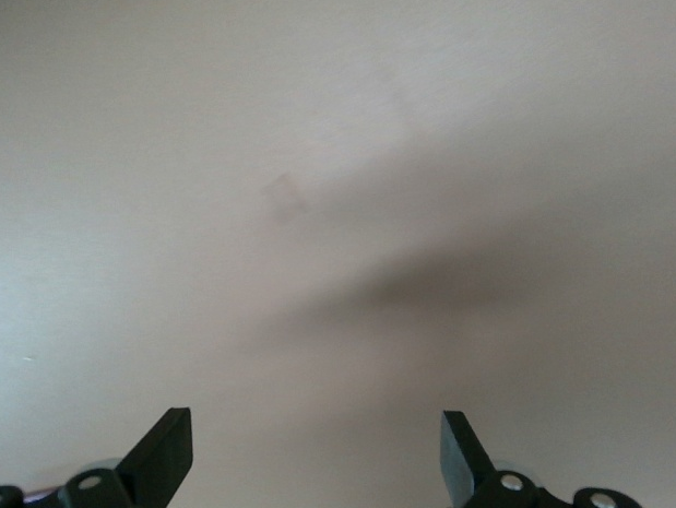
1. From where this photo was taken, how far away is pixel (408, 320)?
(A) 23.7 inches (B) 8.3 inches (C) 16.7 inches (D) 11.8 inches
(D)
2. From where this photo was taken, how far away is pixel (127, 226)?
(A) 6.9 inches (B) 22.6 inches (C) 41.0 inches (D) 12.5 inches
(D)
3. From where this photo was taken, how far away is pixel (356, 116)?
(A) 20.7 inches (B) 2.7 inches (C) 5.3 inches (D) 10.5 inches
(D)
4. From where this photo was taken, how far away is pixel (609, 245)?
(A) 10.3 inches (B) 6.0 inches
(A)
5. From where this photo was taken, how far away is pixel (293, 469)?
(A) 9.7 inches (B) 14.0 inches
(B)
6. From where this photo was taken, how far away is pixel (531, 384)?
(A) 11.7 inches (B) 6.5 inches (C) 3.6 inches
(A)
